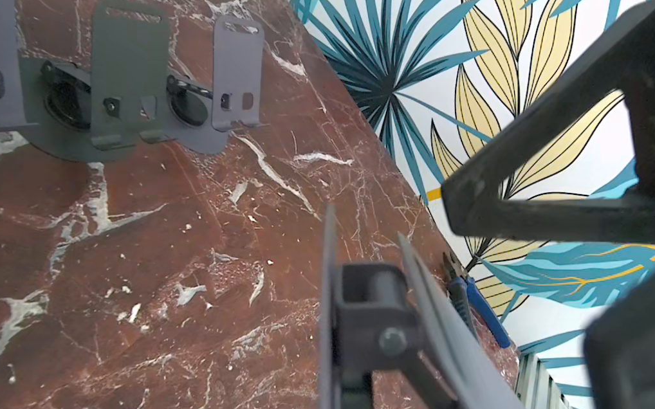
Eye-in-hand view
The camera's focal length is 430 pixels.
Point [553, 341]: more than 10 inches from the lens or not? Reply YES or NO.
YES.
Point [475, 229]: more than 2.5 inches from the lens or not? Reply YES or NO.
YES.
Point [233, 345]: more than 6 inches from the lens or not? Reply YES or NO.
YES.
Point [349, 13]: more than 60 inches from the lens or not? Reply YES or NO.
NO.
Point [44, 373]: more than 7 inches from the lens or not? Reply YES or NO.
YES.
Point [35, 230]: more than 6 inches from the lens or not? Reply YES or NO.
YES.
